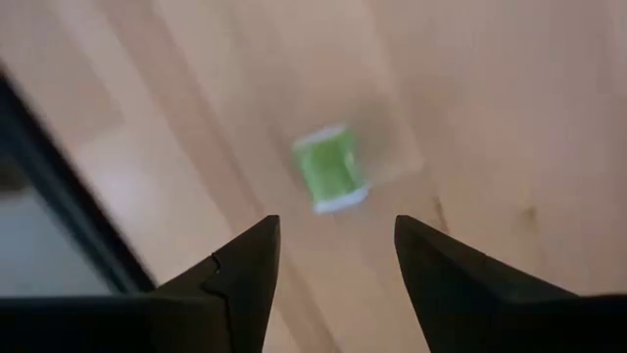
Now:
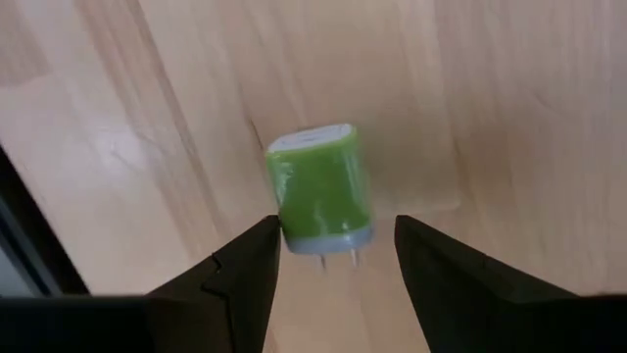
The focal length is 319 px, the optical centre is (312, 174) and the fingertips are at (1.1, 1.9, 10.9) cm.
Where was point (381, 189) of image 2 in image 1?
[367, 159]
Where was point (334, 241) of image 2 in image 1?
[341, 202]
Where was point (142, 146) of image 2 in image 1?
[194, 159]
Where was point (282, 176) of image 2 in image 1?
[301, 166]
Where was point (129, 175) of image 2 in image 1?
[185, 181]
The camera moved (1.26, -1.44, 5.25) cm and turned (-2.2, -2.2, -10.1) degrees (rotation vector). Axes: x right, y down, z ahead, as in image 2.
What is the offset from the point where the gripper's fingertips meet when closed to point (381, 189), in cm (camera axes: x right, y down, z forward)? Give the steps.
Same point in image 1: (367, 159)
Lens distortion: small
Without the rotation = (367, 159) rotated by (2.2, 2.2, 10.1) degrees = (383, 158)
Parallax in y = 158 − 189 = -31 px
Pixels from centre = 158 − 174 = -16 px
Depth = (focal length × move down − pixels from centre × move ahead) ÷ parallax = (319 × (-1.44) − (-16) × 5.25) ÷ (-31) = (-459.36 − (-84)) ÷ (-31) = -375.36 ÷ (-31) = 12.1 cm
Right of the camera = (x − centre x) × depth ÷ focal length = (381 − 312) × 12.1 ÷ 319 = 2.6 cm
Down from the camera = (y − centre y) × depth ÷ focal length = (189 − 174) × 12.1 ÷ 319 = 0.6 cm
Offset = (right, down, depth) − fingertips = (2.6, 0.6, 12.1) − (1.1, 1.9, 10.9) = (1.5, -1.3, 1.2) cm
Between the fingers? no
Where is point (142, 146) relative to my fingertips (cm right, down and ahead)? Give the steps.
Same point in image 1: (194, 159)
Lens distortion: small
Without the rotation = (194, 159) rotated by (2.2, 2.2, 10.1) degrees = (213, 128)
Parallax in x = 213 − 142 = 71 px
Pixels from centre = 213 − 312 = -99 px
Depth = (focal length × move right − pixels from centre × move ahead) ÷ parallax = (319 × 1.26 − (-99) × 5.25) ÷ 71 = (401.94 − (-519.75)) ÷ 71 = 921.69 ÷ 71 = 13.0 cm
Right of the camera = (x − centre x) × depth ÷ focal length = (142 − 312) × 13.0 ÷ 319 = -6.9 cm
Down from the camera = (y − centre y) × depth ÷ focal length = (146 − 174) × 13.0 ÷ 319 = -1.1 cm
Offset = (right, down, depth) − fingertips = (-6.9, -1.1, 13.0) − (1.1, 1.9, 10.9) = (-8.0, -3.0, 2.1) cm
Between the fingers? no
